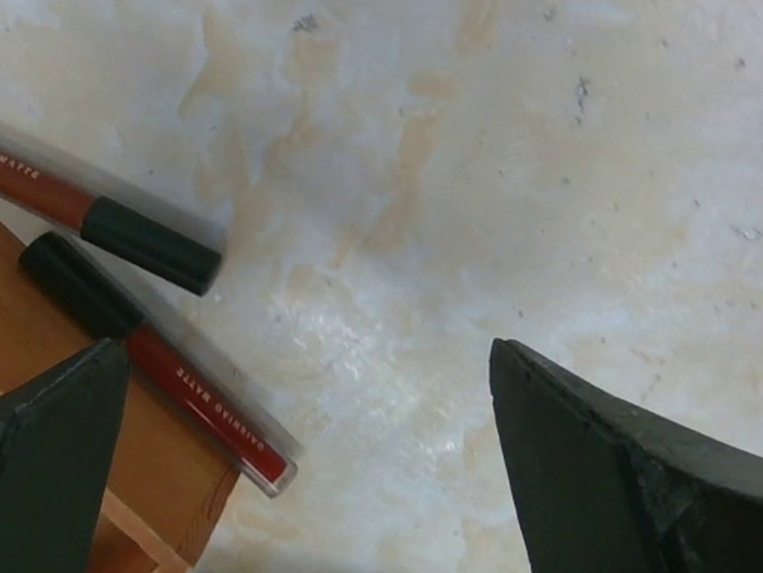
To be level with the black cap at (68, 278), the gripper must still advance 36 mm.
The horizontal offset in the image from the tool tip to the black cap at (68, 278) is 69 mm left.
